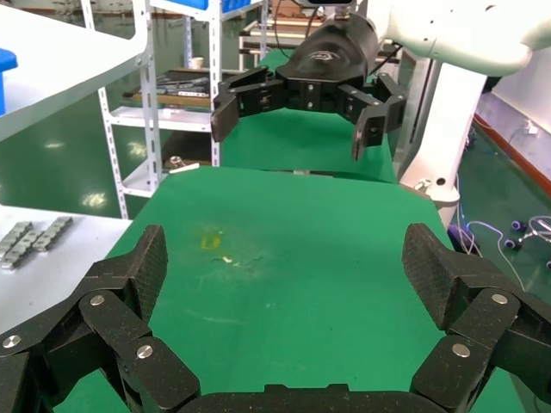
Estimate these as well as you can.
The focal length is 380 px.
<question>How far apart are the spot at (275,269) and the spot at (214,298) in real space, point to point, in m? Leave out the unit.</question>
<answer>0.11</answer>
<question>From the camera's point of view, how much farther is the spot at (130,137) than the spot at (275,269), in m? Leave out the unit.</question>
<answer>2.38</answer>
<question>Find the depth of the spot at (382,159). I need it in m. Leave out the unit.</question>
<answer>1.29</answer>
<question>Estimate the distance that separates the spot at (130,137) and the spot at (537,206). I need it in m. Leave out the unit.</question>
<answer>3.07</answer>
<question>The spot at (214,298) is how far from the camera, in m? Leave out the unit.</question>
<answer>0.54</answer>
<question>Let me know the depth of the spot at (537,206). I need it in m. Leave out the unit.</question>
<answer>2.69</answer>
